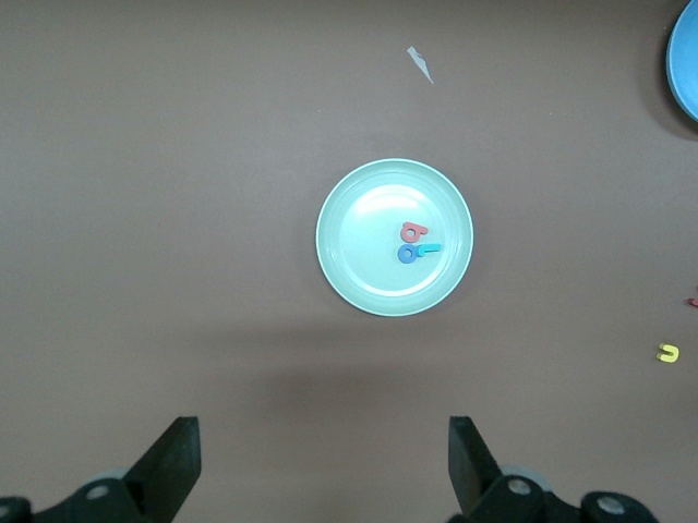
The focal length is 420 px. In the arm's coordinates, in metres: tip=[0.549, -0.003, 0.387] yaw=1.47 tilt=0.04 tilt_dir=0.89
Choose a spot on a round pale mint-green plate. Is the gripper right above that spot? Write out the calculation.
Round pale mint-green plate: at (388, 193)
Where the gripper would land: (335, 283)
Offset right in the image ≈ 0.071 m
Offset up in the image ≈ 0.113 m
Image right, in the arm's axes = (cos(yaw), sin(yaw)) = (cos(1.47), sin(1.47)) = (0.101, 0.995)
Image up, in the arm's axes = (-sin(yaw), cos(yaw)) = (-0.995, 0.101)
Move = offset right × image right + offset up × image up = 0.071 × (0.101, 0.995) + 0.113 × (-0.995, 0.101) = (-0.105, 0.082) m
Target = tip + move = (0.549, -0.003) + (-0.105, 0.082) = (0.444, 0.079) m
Length of the move = √((-0.105)² + 0.082²) = 0.133 m
Lined up (within 0.02 m)? 0.133 ≥ 0.02, so no
